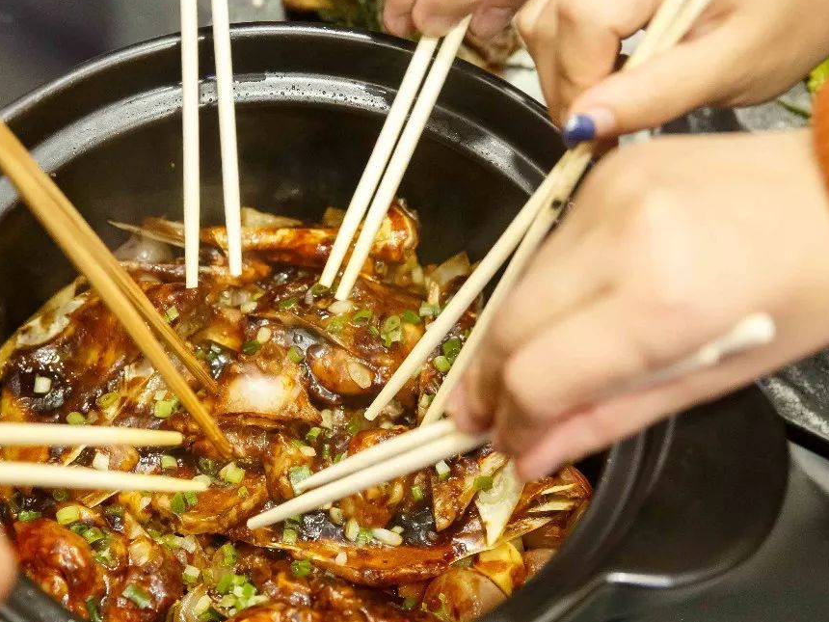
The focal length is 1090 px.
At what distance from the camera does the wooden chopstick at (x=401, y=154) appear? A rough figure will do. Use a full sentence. The wooden chopstick at (x=401, y=154) is at a depth of 36 centimetres.
